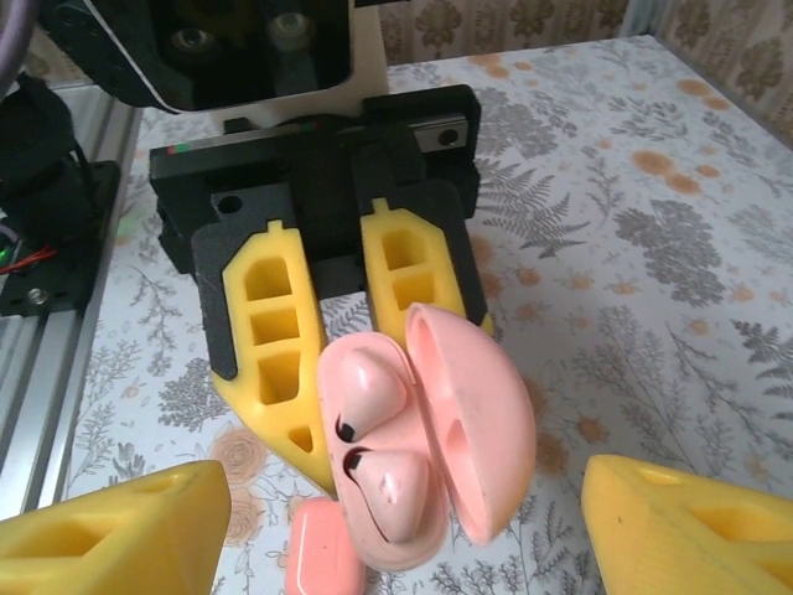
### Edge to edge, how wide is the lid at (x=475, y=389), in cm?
About 2.2 cm.

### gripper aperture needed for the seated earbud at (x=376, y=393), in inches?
About 0.5 in.

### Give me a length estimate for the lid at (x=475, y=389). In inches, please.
About 1.5 in.

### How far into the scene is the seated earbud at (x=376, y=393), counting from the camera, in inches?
About 3.7 in.

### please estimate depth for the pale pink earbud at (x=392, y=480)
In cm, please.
About 8.7 cm.

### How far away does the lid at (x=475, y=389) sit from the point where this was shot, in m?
About 0.086 m.

